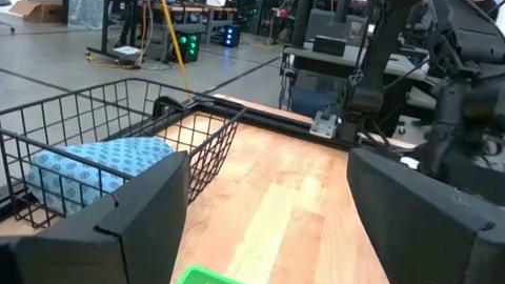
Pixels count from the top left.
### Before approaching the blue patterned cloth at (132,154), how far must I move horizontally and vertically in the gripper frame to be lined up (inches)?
left 5.9, down 6.3

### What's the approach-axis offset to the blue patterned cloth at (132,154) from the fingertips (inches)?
11.6

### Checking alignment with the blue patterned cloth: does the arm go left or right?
left

